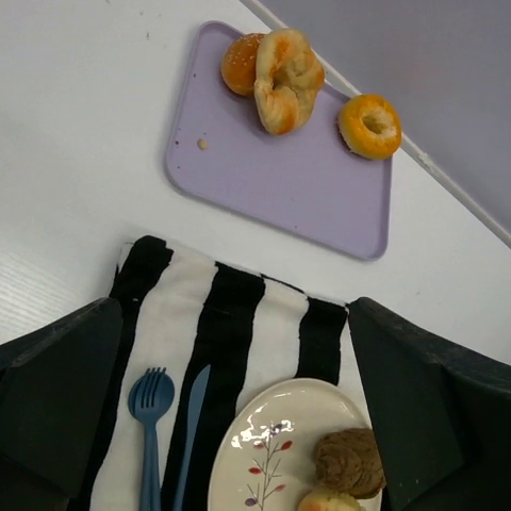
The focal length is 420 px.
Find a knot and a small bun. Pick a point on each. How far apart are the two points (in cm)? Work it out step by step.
Knot: pixel (287, 77), depth ≈ 45.1 cm
Small bun: pixel (241, 64), depth ≈ 44.7 cm
Difference in the image plane ≈ 5.2 cm
Depth difference = 45.1 - 44.7 = 0.4 cm
Straight-line distance = √(difference in the image plane² + depth difference²) = √(5.2² + 0.4²) = 5.2 cm
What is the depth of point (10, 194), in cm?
34.5
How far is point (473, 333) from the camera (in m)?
0.613
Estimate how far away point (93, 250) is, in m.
0.369
